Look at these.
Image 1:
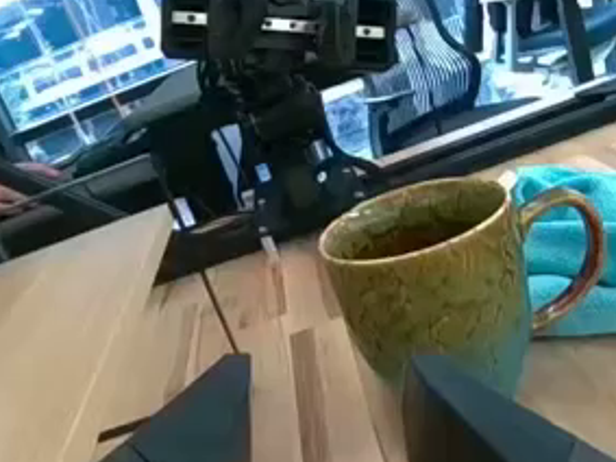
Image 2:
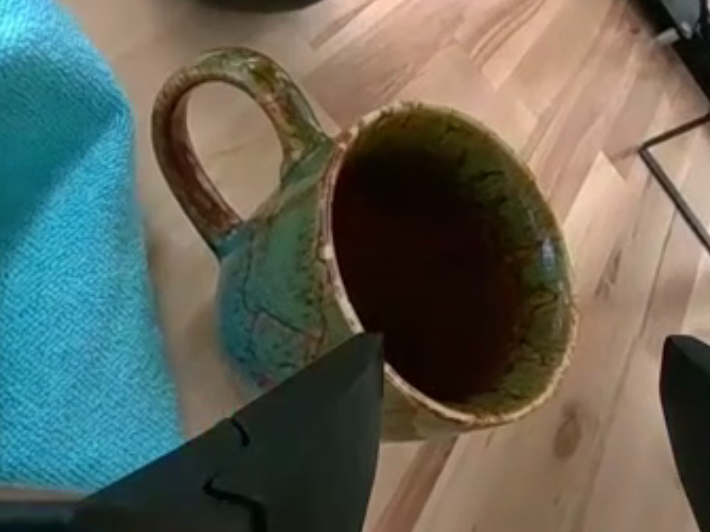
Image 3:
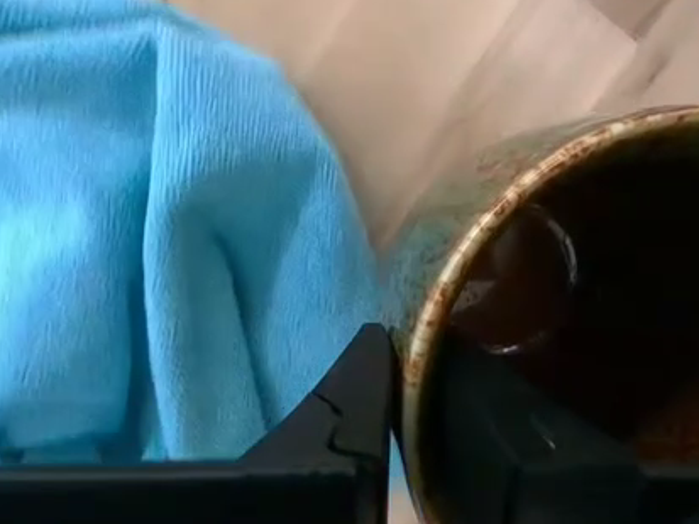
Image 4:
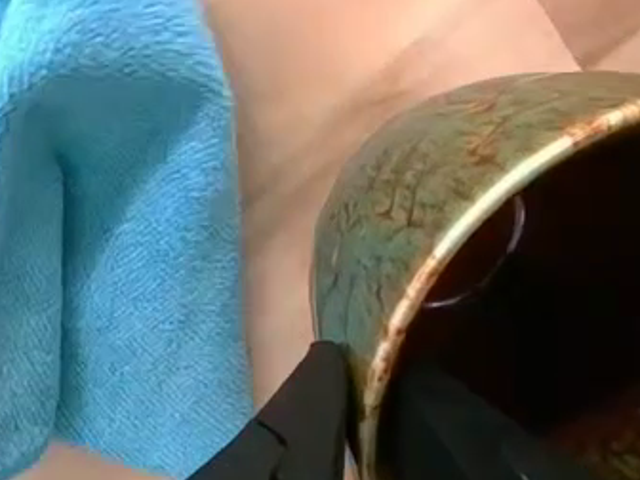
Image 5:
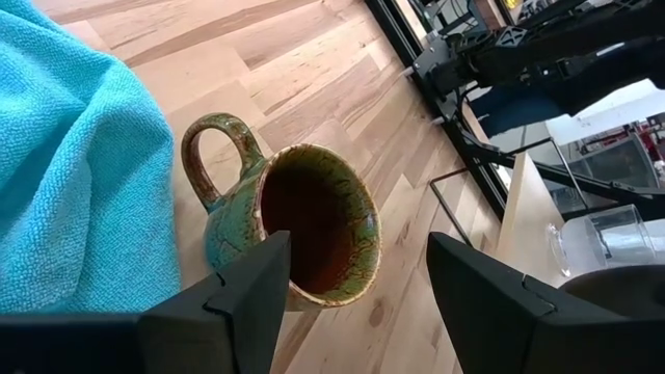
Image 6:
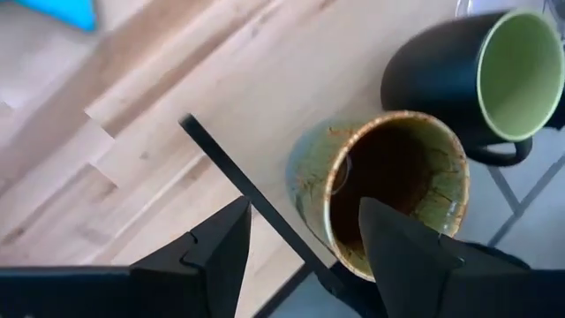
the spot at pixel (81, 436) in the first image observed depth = 20.3cm
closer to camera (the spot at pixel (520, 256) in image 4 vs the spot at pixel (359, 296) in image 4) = the spot at pixel (359, 296) in image 4
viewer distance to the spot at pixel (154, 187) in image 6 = 36.9cm
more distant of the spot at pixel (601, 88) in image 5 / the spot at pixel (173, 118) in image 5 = the spot at pixel (601, 88) in image 5
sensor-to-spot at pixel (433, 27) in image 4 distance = 19.5cm
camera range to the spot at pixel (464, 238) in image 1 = 33.4cm
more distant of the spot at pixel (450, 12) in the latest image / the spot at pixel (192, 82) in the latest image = the spot at pixel (450, 12) in the latest image
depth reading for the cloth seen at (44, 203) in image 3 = 17.7cm
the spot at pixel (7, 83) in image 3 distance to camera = 17.1cm
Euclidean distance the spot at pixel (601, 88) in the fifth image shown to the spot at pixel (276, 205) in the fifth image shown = 49.8cm
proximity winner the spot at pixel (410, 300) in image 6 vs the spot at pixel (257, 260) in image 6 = the spot at pixel (410, 300) in image 6
